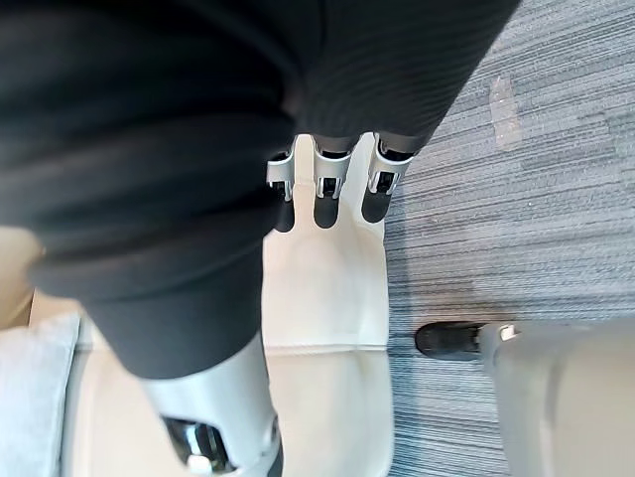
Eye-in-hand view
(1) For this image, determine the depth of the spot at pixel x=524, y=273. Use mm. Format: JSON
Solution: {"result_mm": 496}
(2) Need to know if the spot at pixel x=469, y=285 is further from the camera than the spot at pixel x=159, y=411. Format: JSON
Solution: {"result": true}
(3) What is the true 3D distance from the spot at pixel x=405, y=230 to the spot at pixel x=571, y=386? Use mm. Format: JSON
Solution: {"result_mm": 421}
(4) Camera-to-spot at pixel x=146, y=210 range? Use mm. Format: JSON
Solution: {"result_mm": 51}
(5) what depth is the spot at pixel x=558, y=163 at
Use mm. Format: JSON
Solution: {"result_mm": 500}
